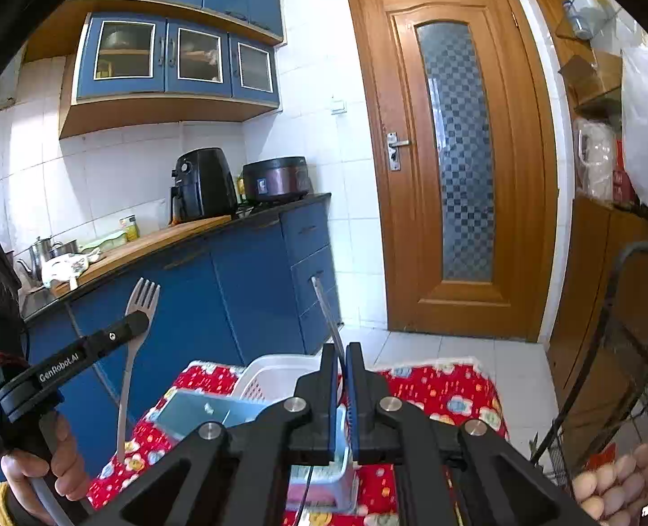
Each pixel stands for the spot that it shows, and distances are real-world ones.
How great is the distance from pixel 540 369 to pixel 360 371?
1.377m

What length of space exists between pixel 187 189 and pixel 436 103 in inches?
43.28

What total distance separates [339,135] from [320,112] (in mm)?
171

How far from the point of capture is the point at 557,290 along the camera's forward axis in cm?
97.4

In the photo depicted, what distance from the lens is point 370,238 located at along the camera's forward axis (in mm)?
1405

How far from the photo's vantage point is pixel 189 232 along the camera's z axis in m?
0.716

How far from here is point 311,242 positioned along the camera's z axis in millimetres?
1328

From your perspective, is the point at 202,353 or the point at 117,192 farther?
the point at 117,192

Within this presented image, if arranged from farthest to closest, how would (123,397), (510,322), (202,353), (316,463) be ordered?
(510,322) > (202,353) > (123,397) > (316,463)

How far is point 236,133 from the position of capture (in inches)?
58.29

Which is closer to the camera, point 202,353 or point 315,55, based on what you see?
point 202,353

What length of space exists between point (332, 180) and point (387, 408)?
140.0cm

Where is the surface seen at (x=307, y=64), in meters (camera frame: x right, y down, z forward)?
(-0.103, -1.076, 1.204)

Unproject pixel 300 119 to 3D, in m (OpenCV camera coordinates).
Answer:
(-0.132, -0.774, 1.345)

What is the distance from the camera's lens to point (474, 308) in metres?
1.226

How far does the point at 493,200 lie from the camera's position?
3.418 feet

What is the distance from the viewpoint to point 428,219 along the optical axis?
1.205m

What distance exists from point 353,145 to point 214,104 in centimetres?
70.2

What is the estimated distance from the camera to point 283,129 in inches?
55.49

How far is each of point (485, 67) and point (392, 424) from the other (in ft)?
4.515

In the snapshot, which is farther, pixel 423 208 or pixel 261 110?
pixel 261 110

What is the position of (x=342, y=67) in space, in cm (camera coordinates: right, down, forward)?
(7.6, -99.5, 113.8)

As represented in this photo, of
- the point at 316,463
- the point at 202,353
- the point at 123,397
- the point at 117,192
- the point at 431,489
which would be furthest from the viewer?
the point at 117,192
